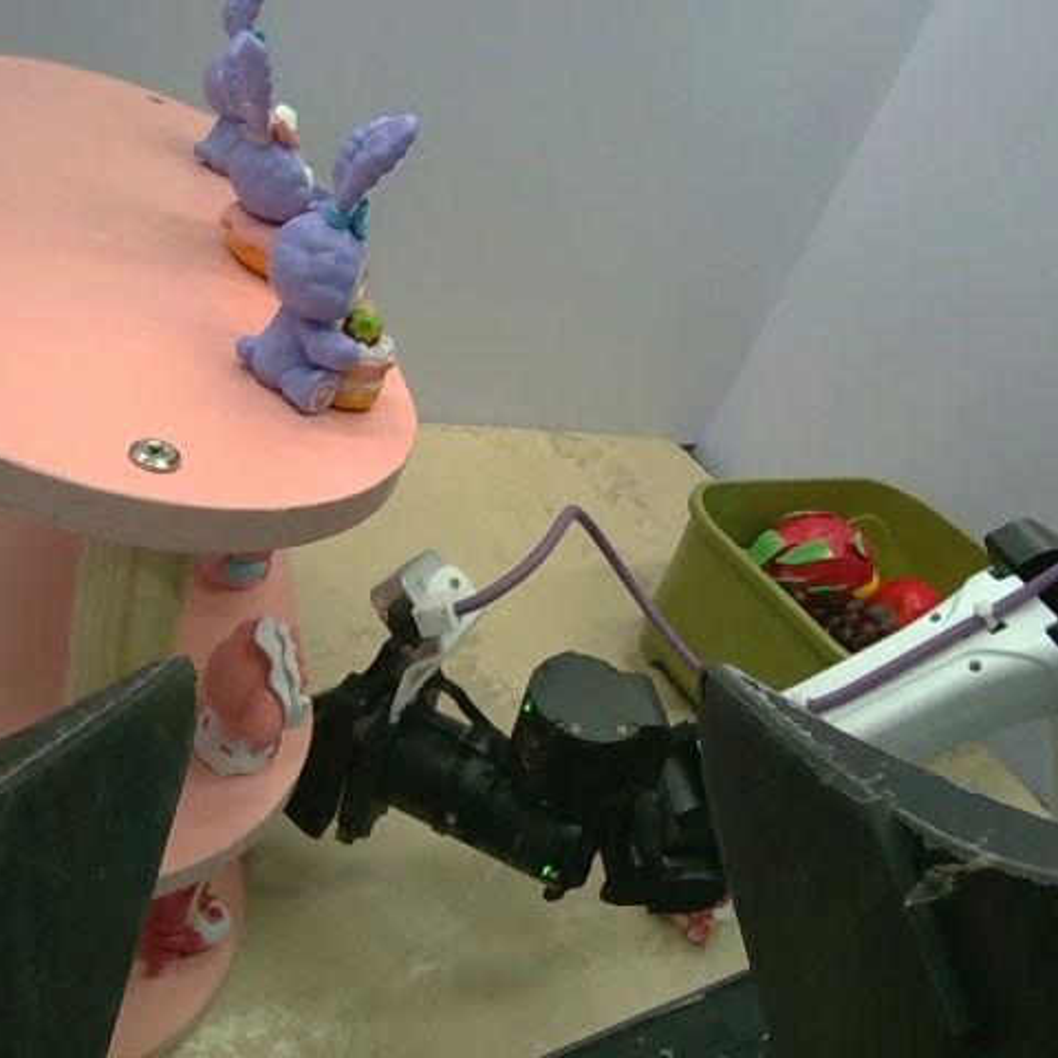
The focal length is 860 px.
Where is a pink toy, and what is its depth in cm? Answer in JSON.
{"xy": [252, 682], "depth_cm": 32.6}
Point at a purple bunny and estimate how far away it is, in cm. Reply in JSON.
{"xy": [303, 351], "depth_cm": 27.0}
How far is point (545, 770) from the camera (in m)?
0.398
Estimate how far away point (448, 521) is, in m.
0.915
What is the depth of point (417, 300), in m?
0.962
